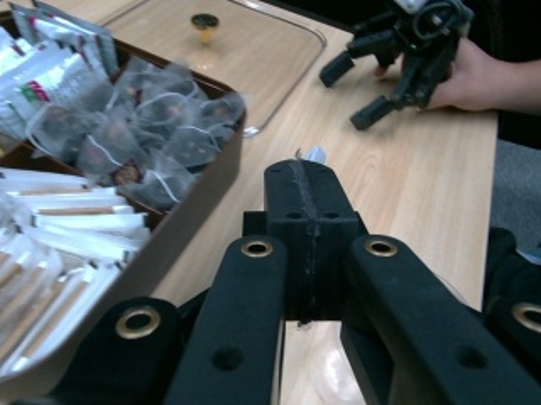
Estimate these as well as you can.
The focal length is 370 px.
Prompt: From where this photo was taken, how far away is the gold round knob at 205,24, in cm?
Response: It's roughly 41.1 centimetres from the lens.

